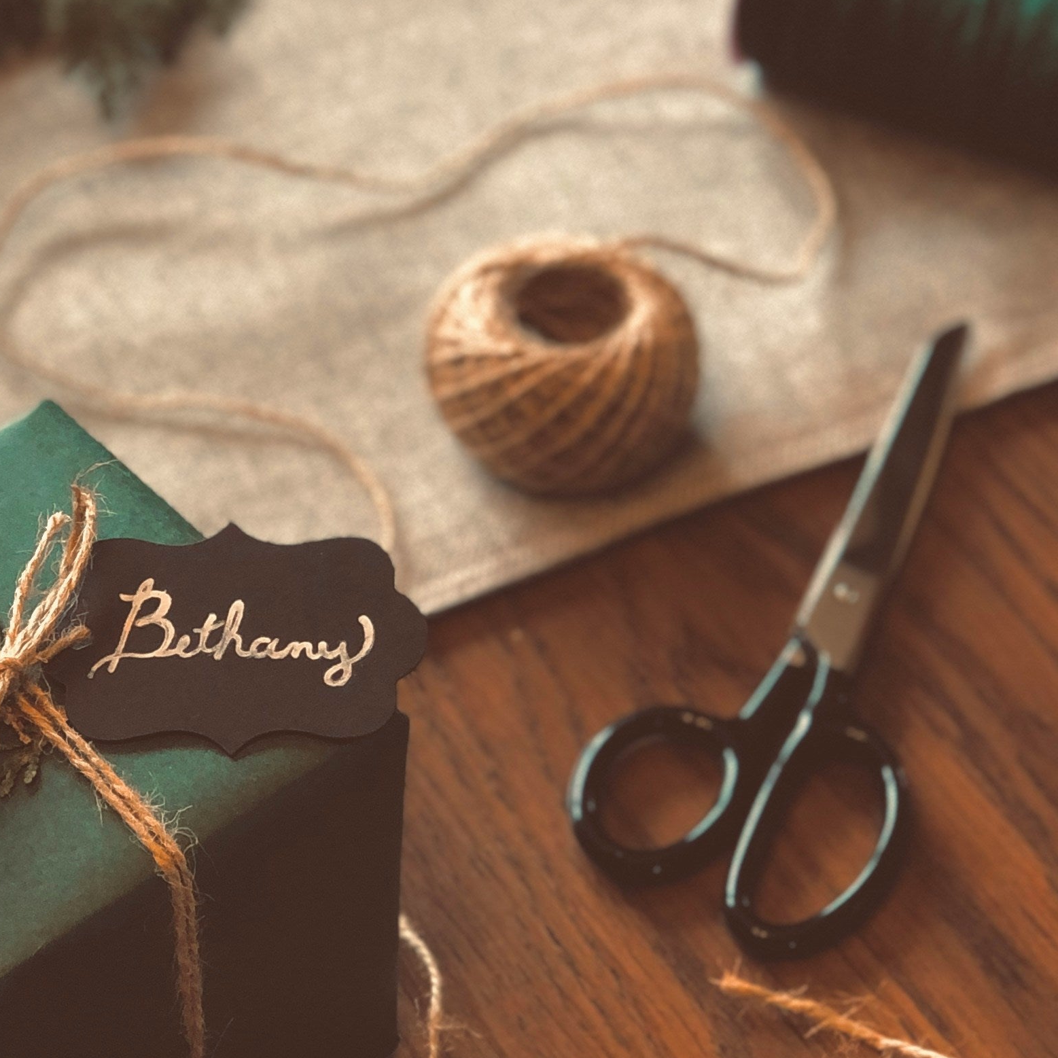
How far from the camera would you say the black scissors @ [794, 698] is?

Approximately 62.3 cm.

